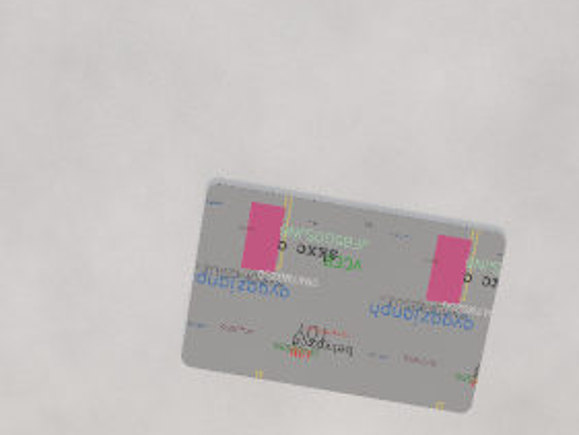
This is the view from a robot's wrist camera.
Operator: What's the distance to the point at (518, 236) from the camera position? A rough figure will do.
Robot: about 21 centimeters
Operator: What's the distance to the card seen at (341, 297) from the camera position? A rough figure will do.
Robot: about 21 centimeters
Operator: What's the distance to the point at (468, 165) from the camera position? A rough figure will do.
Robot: about 21 centimeters
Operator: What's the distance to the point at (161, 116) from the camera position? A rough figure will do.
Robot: about 21 centimeters
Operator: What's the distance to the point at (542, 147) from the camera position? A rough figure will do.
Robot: about 21 centimeters
